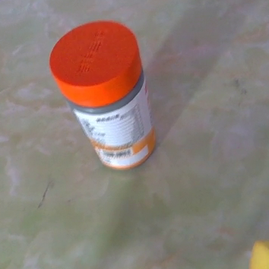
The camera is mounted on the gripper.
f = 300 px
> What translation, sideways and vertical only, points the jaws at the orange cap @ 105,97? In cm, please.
left: 0.5, then up: 2.7
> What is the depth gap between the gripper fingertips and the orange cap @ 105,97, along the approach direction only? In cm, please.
8.9
